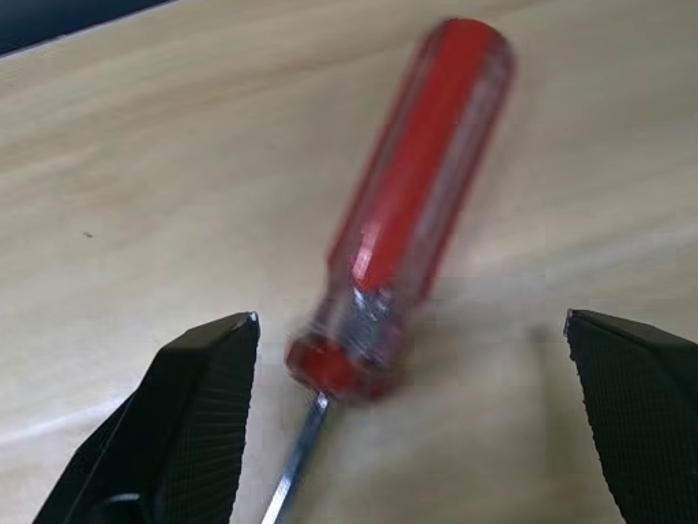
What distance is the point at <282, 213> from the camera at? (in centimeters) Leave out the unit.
12.9
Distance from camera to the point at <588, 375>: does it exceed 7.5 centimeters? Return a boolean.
True
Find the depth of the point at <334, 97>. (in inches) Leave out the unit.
5.3
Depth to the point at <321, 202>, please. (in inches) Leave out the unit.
5.1
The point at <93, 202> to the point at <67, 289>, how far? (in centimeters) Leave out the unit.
2.2
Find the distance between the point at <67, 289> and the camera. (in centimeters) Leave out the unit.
13.1
